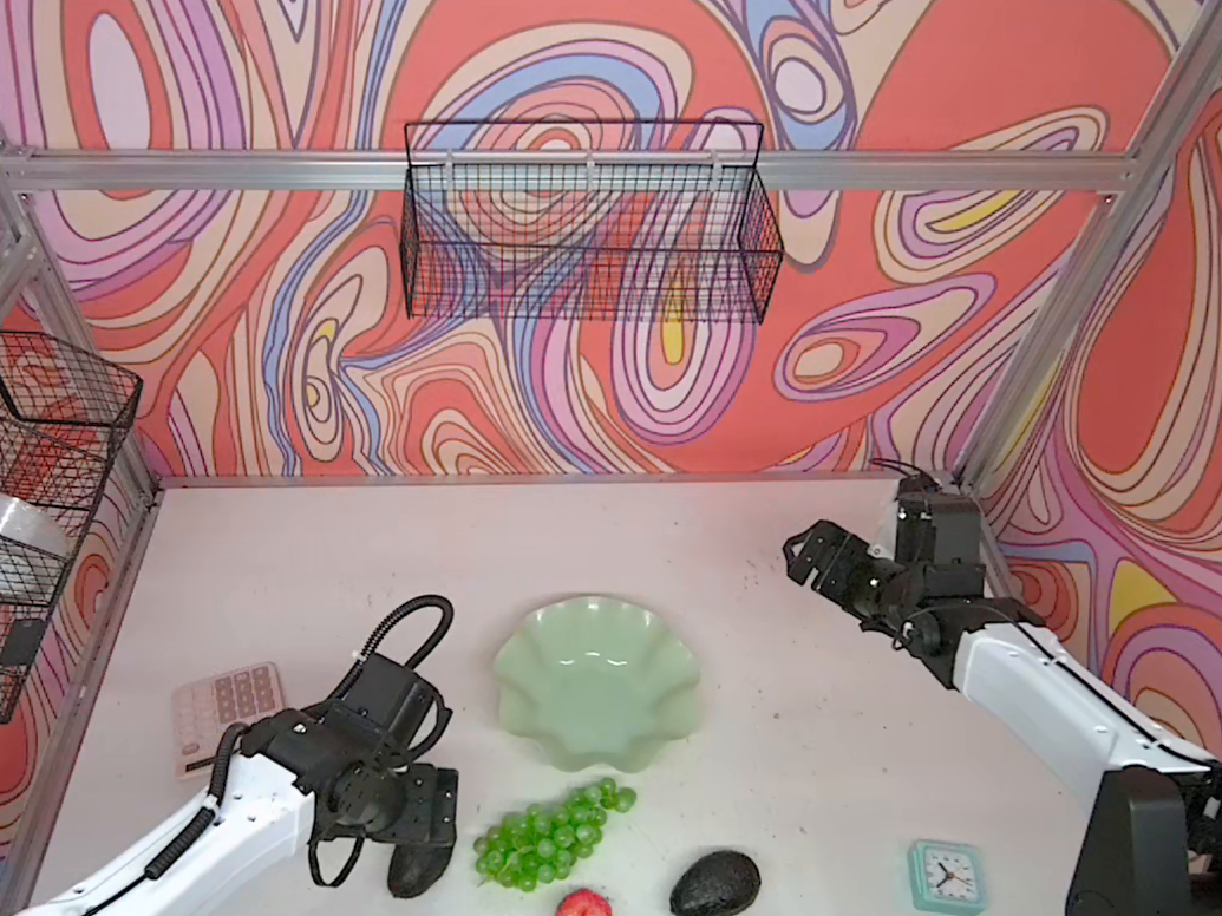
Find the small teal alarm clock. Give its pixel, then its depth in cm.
(947, 876), 85.8 cm
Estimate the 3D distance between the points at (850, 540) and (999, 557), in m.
0.53
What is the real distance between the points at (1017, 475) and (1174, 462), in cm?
29.7
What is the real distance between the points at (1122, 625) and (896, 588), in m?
0.41
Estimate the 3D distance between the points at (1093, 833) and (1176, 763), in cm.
6.2
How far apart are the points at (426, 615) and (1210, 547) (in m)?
0.76
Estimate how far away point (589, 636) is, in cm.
101.9
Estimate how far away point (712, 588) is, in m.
1.12
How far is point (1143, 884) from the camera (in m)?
0.46
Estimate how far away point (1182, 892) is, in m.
0.46
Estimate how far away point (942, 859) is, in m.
0.87
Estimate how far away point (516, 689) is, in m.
0.97
